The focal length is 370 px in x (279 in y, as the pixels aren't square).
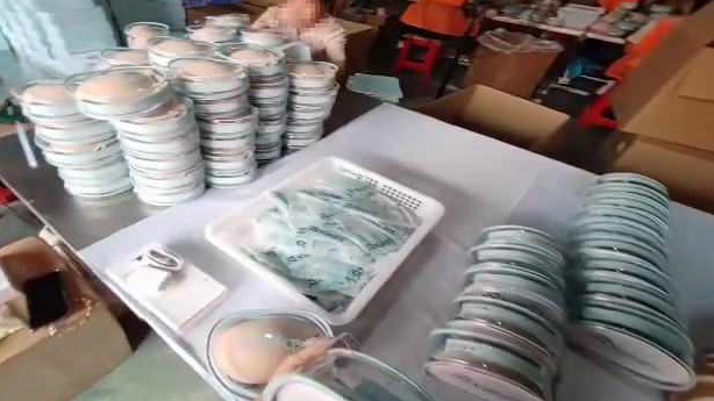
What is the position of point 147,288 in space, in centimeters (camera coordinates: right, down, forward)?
(-35.2, 19.2, 62.4)

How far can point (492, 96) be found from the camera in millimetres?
2106

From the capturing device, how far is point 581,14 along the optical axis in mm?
3174

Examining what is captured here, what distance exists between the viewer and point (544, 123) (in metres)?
2.042

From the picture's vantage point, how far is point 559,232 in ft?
3.132

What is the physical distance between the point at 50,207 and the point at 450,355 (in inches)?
34.85

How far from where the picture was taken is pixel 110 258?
689 mm

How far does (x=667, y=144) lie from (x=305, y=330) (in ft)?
6.255

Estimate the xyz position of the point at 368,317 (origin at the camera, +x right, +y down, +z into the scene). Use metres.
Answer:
(0.013, 0.264, 0.730)

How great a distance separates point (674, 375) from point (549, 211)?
1.437ft

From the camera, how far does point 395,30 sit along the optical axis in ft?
11.229

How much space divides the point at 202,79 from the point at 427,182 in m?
0.672

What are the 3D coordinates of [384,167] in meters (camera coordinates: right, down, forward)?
(0.071, -0.126, 1.025)

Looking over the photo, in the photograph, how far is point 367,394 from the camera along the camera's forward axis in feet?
0.960

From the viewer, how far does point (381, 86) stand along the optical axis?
1.647 m

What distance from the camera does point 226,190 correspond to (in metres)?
0.868
